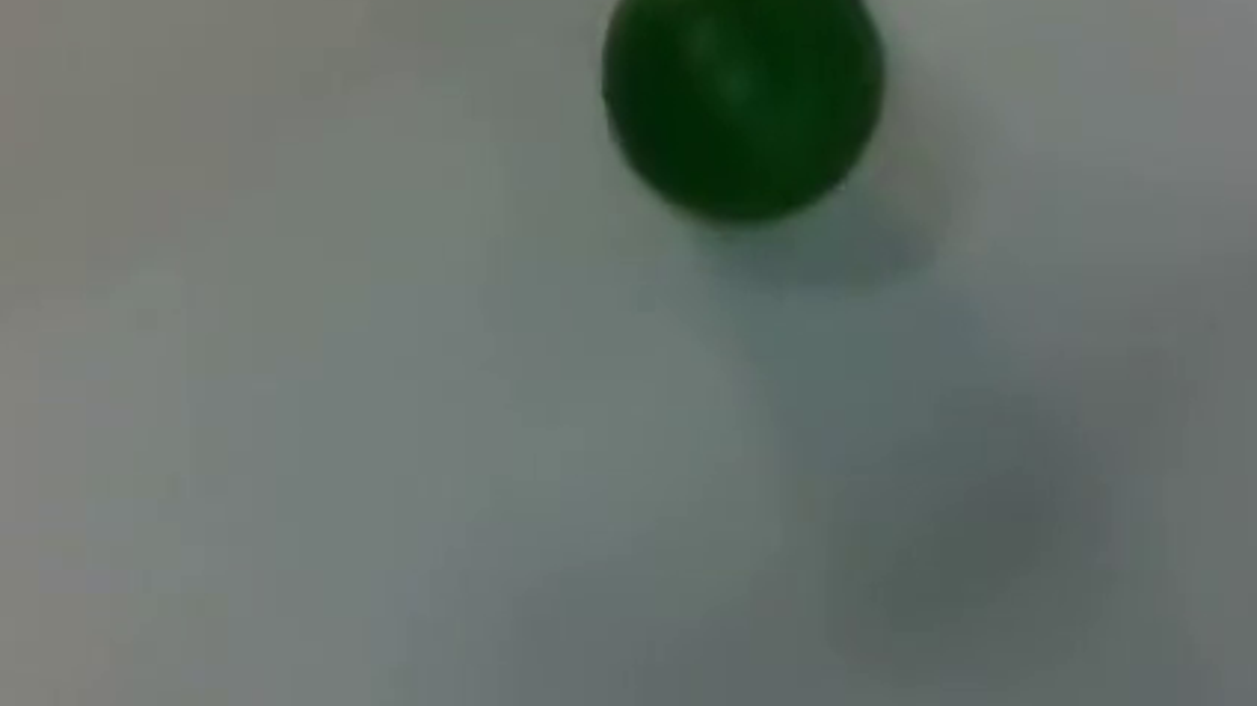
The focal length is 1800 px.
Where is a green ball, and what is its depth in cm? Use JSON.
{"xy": [742, 60], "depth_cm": 26.2}
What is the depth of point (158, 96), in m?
0.307
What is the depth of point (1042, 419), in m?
0.296
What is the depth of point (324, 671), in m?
0.288
